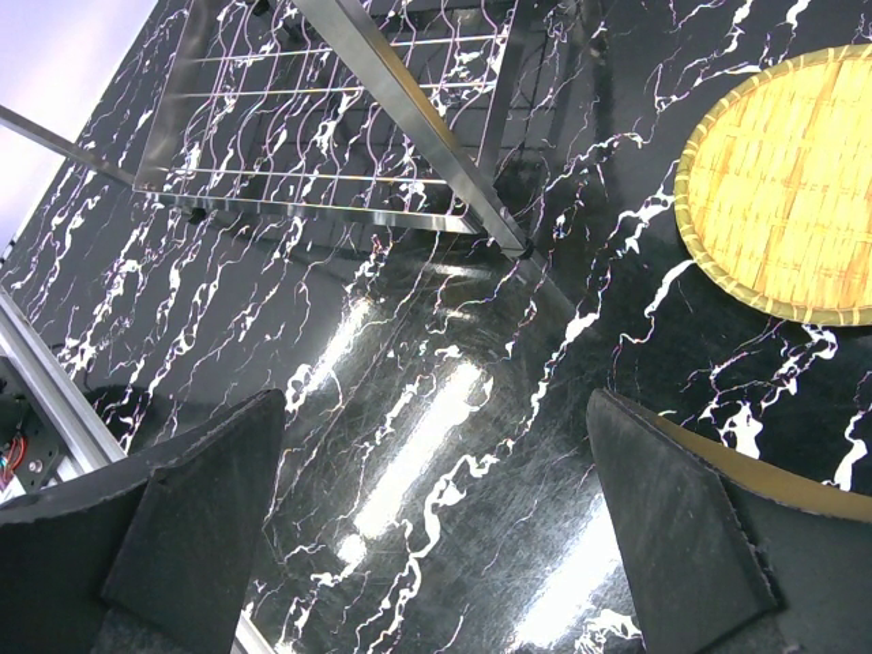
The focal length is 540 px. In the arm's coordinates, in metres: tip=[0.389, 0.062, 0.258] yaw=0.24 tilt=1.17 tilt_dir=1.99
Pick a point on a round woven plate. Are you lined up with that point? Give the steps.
Round woven plate: pixel (773, 180)
Where the gripper would land if it went straight down: (577, 444)
Offset right in the image ≈ 0.140 m
Offset up in the image ≈ 0.161 m
Image right, in the arm's axes = (cos(yaw), sin(yaw)) = (cos(0.24), sin(0.24)) = (0.971, 0.238)
Image up, in the arm's axes = (-sin(yaw), cos(yaw)) = (-0.238, 0.971)
Move = offset right × image right + offset up × image up = 0.140 × (0.971, 0.238) + 0.161 × (-0.238, 0.971) = (0.098, 0.190) m
Target = tip + move = (0.389, 0.062) + (0.098, 0.190) = (0.487, 0.252) m
Length of the move = √(0.098² + 0.190²) = 0.214 m
Lined up (within 0.02 m)? 0.214 ≥ 0.02, so no
